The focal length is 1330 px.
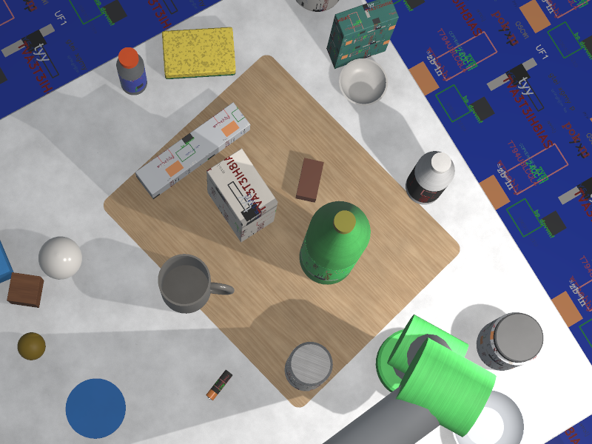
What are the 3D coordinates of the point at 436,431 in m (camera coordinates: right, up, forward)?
(0.219, -0.327, 2.081)

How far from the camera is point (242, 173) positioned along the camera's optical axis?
6.485 feet

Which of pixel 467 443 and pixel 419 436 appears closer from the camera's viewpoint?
pixel 419 436

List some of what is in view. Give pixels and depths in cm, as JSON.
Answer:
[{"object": "box", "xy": [241, 194], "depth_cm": 197.1}, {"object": "ball", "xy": [31, 346], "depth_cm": 202.8}]

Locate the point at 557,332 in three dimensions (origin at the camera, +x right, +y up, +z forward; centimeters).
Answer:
(41.6, -17.6, 212.1)

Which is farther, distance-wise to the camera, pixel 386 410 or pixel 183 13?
pixel 183 13

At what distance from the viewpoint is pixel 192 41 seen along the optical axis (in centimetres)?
214.8

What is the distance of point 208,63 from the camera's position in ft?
7.030

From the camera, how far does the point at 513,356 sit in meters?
1.972

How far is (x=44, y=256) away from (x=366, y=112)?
564 mm

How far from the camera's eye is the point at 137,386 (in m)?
2.068

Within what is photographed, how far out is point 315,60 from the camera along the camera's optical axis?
7.155ft

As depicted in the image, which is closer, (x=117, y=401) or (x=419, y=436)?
(x=419, y=436)

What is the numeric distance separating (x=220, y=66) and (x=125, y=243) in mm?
321

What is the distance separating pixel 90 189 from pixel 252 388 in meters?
0.406

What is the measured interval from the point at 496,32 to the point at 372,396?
4.379 feet

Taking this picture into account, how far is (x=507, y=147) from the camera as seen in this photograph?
3.103 metres

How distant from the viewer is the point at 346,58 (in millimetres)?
2146
